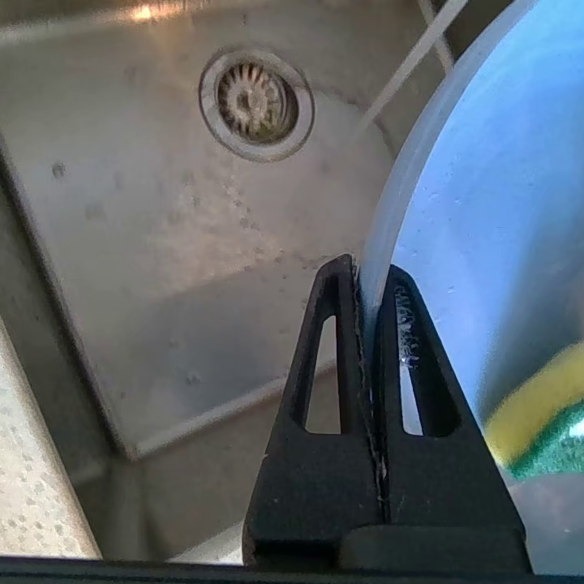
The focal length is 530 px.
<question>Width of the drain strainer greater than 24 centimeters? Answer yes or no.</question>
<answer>No.</answer>
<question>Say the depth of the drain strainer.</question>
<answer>Around 52.7 centimeters.</answer>
